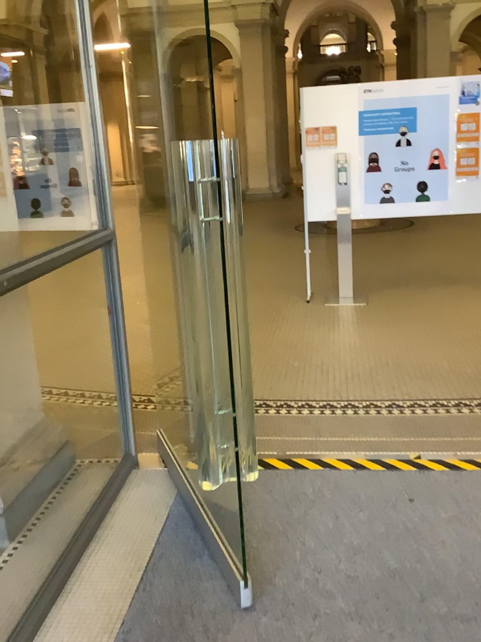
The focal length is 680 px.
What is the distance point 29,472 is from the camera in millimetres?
2985

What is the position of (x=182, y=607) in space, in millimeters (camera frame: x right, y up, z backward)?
(-192, -950, -2321)

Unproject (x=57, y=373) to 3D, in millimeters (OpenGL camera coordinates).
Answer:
(-1216, -347, -4575)

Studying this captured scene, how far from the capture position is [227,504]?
273 centimetres

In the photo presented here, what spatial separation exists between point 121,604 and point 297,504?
2.81 feet

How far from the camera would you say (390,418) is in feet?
12.1

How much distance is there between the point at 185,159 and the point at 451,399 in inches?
94.9

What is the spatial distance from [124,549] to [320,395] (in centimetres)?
170

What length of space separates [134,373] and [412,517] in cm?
149

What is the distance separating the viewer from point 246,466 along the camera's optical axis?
2.53m

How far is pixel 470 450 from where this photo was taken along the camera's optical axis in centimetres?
326

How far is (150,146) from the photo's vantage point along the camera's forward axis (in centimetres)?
317

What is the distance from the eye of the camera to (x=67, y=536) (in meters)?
2.78

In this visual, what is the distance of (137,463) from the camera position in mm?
3324

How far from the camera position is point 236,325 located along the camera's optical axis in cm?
218

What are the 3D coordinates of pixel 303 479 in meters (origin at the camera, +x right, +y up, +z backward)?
(0.29, -0.71, -3.10)

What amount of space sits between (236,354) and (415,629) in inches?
40.0
